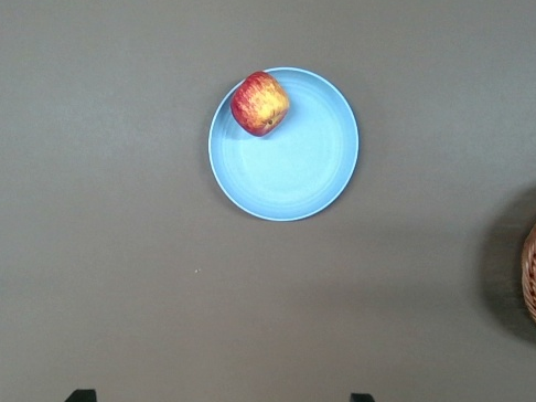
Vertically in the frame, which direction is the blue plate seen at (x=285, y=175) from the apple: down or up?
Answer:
down
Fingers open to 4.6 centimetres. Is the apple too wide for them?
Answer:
Yep
